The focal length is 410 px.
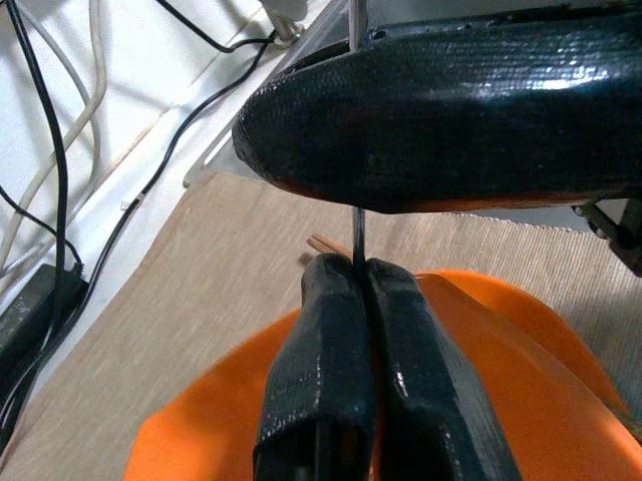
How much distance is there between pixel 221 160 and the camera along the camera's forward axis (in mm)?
429

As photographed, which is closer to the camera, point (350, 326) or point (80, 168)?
point (350, 326)

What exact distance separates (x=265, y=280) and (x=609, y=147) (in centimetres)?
25.2

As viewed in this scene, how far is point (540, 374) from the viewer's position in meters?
0.13

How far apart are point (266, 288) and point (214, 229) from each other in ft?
0.32

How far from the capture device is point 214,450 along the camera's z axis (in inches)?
7.25

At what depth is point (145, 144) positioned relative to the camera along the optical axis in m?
0.47

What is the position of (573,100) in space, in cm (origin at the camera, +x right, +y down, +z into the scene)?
(3.7, -2.1, 6.0)

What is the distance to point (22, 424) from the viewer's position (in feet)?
1.05

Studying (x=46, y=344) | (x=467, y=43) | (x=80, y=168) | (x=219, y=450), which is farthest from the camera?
(x=80, y=168)

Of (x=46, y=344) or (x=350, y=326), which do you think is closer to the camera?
(x=350, y=326)

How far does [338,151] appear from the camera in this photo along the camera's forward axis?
0.07m

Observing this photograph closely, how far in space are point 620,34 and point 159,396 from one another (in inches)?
12.01

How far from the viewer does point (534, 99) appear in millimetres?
61

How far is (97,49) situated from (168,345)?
0.28 meters

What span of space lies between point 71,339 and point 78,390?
71 millimetres

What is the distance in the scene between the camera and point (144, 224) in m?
0.43

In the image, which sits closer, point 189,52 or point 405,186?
point 405,186

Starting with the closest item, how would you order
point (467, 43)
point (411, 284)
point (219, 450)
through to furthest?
point (467, 43)
point (411, 284)
point (219, 450)

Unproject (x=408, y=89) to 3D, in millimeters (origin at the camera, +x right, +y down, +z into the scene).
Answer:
(13, -24, 65)

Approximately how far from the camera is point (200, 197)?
39.6 cm

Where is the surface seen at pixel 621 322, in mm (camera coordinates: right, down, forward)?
(134, 36, 184)

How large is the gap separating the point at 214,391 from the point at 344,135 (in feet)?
0.52
